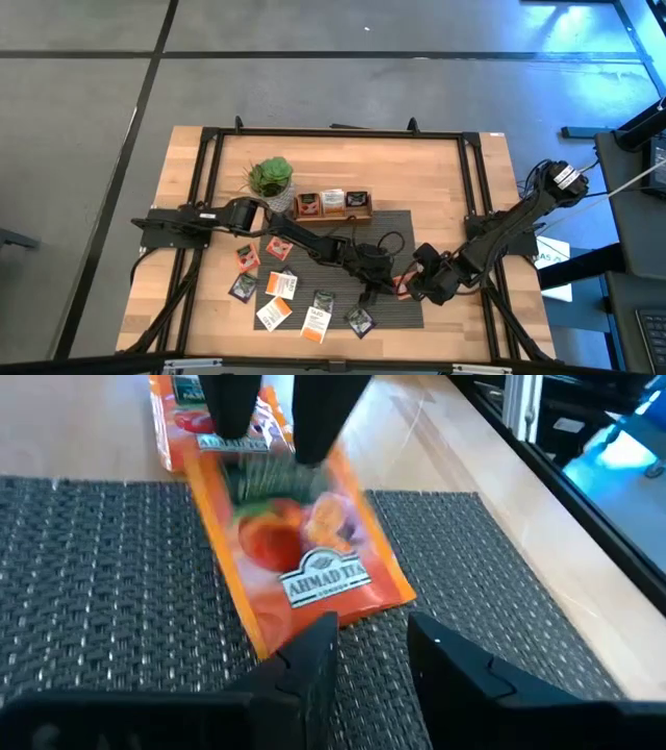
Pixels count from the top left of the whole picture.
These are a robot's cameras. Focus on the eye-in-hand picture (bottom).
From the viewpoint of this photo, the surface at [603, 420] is 40.6 centimeters away.
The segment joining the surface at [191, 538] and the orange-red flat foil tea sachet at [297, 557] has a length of 3.9 centimeters.
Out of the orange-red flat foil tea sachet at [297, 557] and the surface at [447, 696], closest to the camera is the surface at [447, 696].
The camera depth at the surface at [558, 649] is 14.0 centimeters.
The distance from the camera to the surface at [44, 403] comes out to 13.8 centimeters.
